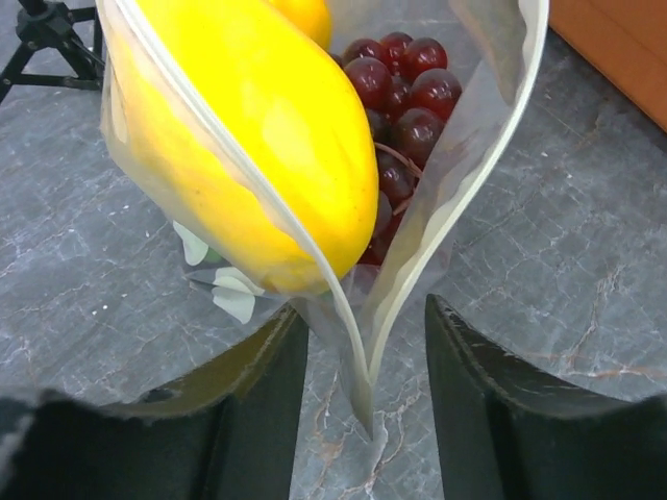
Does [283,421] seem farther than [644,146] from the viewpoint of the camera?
No

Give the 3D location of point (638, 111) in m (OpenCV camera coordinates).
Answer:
(0.229, -0.104, 0.318)

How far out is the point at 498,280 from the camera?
0.898 ft

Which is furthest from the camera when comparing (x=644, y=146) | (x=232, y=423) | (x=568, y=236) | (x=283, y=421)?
(x=644, y=146)

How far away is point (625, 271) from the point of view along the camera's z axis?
26.4 cm

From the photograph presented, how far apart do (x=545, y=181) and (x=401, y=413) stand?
185 mm

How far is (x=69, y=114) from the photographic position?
1.298ft

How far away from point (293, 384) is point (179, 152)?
0.065 m

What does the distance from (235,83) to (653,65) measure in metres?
0.284

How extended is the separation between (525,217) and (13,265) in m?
0.355

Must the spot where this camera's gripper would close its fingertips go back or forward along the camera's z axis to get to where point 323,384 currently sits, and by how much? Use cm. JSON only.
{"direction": "forward", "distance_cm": 11.2}

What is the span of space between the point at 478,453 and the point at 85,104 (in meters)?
0.428

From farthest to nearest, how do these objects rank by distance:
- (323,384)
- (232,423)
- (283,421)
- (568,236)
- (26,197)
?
(26,197), (568,236), (323,384), (283,421), (232,423)

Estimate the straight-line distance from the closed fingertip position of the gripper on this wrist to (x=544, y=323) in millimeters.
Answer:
160

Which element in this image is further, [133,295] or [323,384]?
[133,295]

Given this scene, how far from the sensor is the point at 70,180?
1.184 ft

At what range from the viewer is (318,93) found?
12.2 cm

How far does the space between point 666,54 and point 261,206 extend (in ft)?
0.928

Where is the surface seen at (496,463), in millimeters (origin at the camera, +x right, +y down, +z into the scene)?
(25, 33, 67)

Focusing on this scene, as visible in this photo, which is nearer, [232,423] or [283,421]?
[232,423]

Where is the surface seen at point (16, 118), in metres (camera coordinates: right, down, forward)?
(-0.267, -0.111, 0.402)

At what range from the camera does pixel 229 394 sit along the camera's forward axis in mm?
76

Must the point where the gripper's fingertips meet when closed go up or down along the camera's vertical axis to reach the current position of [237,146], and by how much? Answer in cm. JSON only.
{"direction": "up", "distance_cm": 4.3}

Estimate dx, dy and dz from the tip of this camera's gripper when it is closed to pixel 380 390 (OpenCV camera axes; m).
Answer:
(0.016, 0.061, 0.106)

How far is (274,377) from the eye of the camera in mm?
98

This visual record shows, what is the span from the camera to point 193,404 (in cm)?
7.0

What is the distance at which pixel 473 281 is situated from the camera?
0.276m
